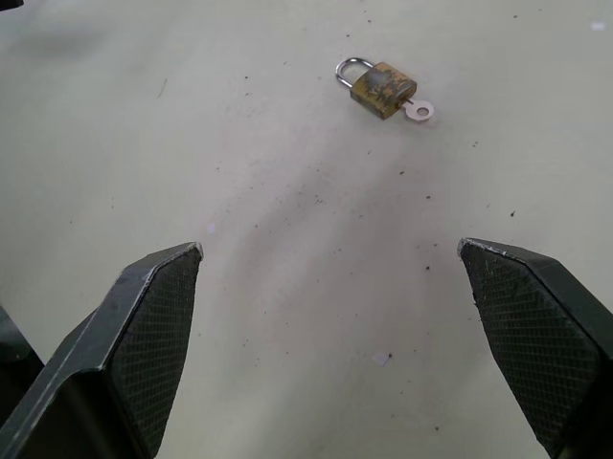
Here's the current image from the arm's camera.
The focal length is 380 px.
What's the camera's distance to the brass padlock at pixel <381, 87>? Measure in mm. 154 millimeters.
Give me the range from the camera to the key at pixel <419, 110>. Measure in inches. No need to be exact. Approximately 6 inches.
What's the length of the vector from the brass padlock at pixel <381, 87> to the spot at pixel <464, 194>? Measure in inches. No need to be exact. About 2 inches.
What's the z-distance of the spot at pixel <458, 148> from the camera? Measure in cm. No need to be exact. It's 14 centimeters away.
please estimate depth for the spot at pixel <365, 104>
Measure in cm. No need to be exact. Around 16 centimeters.
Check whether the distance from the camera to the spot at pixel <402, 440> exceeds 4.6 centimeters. yep
